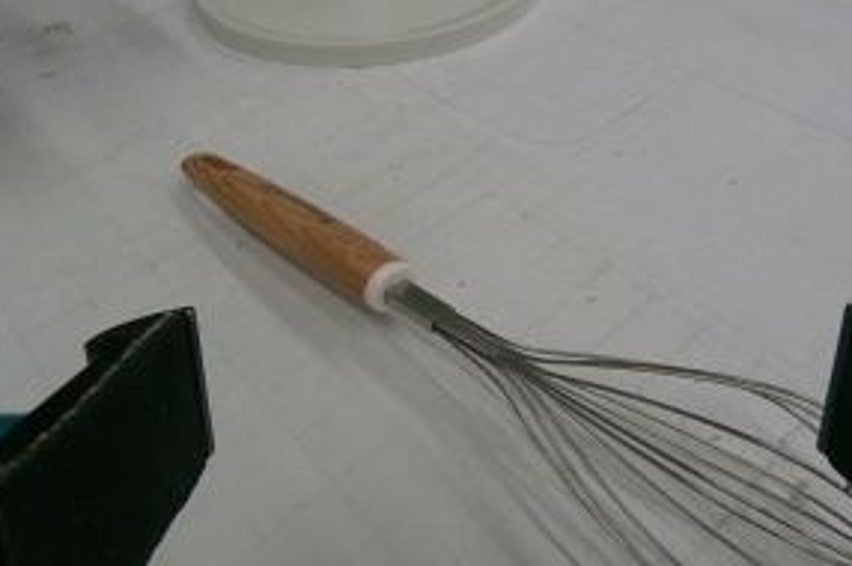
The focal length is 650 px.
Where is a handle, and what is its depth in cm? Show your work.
Location: (326, 248)
Endpoints: (277, 251), (306, 202)
Size in pixels = sqrt((306 - 277)^2 + (251 - 202)^2) = 57 px
Actual size: about 1.9 cm
Depth = focal length * actual size / size in pixels = 650 * 1.9 / 57 = 21.7 cm
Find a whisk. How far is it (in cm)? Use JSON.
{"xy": [740, 525], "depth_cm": 16.2}
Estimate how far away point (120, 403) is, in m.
0.069
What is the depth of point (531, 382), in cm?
19.2
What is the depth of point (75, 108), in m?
0.314
